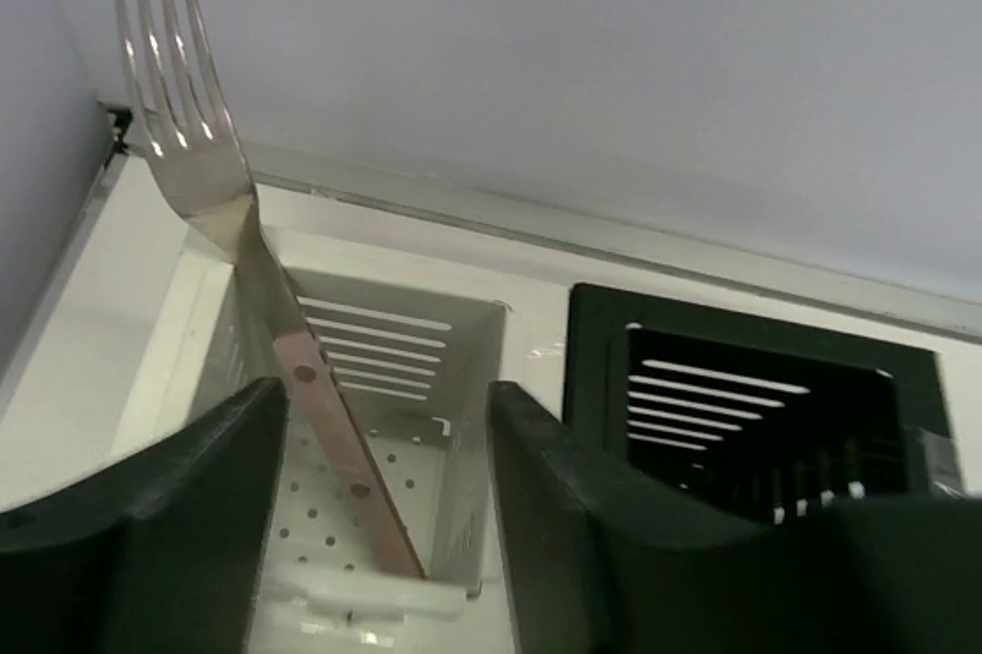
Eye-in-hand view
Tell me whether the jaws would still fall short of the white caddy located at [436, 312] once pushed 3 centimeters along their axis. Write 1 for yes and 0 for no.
1
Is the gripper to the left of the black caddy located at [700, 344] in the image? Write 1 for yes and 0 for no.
1
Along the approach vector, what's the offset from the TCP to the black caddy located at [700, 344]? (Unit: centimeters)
The along-axis distance from the fingertips to the black caddy located at [700, 344] works out to 3.3 centimeters.
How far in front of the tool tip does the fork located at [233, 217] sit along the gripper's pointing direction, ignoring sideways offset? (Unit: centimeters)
Projected onto the approach axis, the distance from the fingertips to the fork located at [233, 217] comes to 4.6 centimeters.
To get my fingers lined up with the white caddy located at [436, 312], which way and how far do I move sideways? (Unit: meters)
The lateral shift required before the jaws line up with the white caddy located at [436, 312] is 0.012 meters right.
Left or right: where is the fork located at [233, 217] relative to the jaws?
In the photo, the fork located at [233, 217] is found to the left of the gripper.
